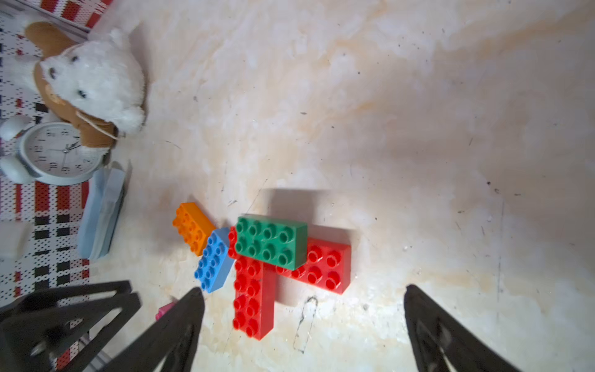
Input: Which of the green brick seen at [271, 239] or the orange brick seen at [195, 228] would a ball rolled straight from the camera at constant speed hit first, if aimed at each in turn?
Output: the green brick
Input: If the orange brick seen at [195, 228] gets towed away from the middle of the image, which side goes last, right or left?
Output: right
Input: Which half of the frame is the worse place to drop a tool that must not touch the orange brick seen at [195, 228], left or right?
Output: left
